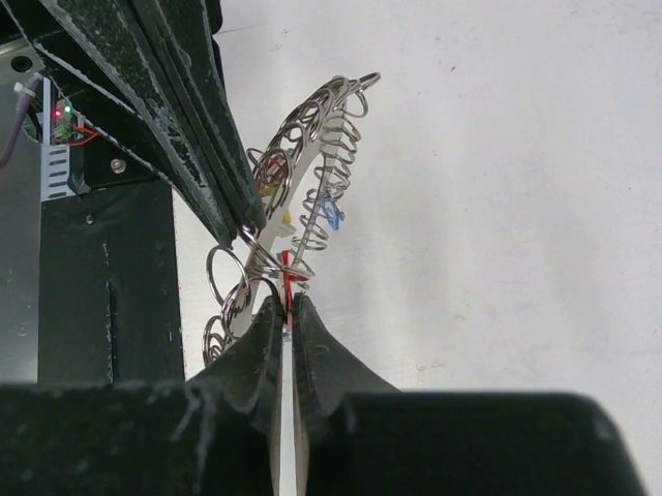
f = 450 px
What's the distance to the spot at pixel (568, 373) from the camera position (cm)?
35.5 cm.
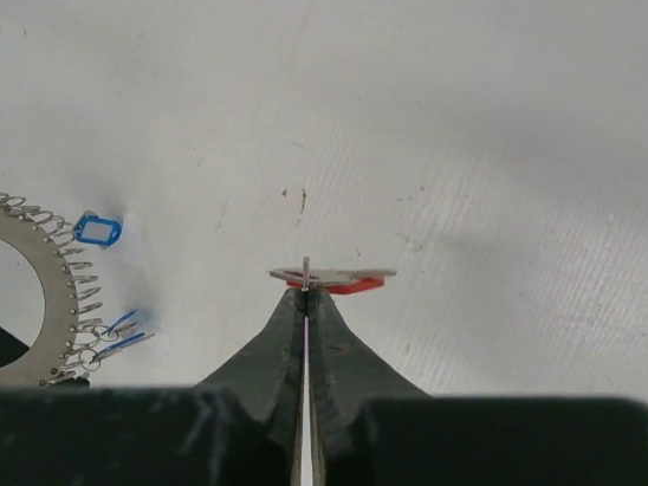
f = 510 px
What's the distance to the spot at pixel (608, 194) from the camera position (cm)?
30.1 cm.
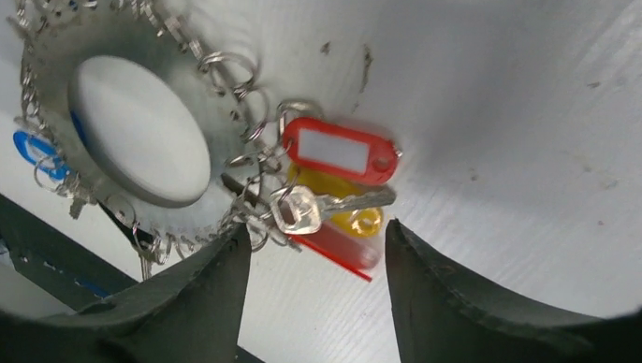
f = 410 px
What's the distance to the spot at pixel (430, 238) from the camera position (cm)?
17.2 cm.
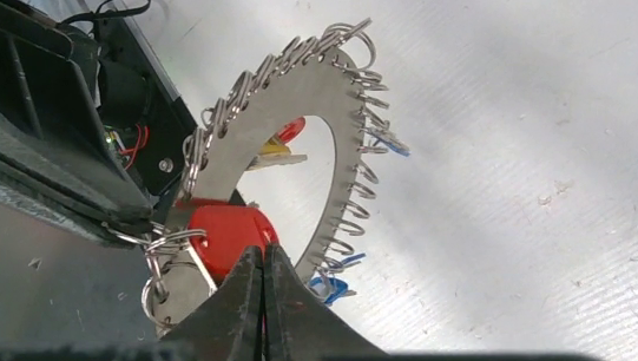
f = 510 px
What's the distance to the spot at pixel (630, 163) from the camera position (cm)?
32.8 cm.
